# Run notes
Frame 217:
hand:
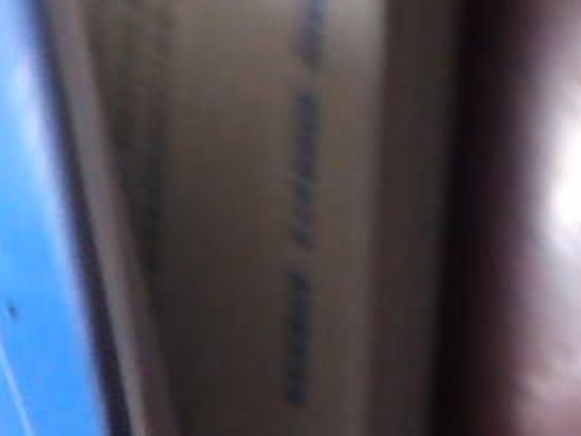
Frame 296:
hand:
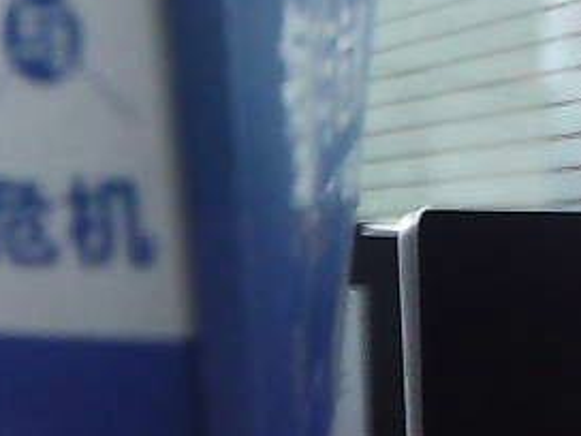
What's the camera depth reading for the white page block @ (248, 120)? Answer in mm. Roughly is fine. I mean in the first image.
126
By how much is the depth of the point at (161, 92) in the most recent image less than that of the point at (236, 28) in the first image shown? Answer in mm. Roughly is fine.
65
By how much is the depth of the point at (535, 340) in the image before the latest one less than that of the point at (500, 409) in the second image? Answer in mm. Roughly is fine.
414
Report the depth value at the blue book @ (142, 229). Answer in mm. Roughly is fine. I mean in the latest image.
63
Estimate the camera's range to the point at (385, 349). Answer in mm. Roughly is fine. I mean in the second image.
1180
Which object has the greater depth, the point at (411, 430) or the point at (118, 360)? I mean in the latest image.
point at (411, 430)
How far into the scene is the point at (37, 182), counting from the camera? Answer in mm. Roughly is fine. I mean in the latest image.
64
